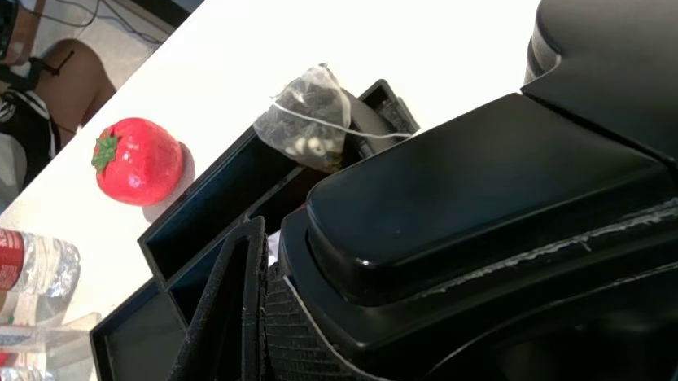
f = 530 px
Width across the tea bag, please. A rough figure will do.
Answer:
4 centimetres
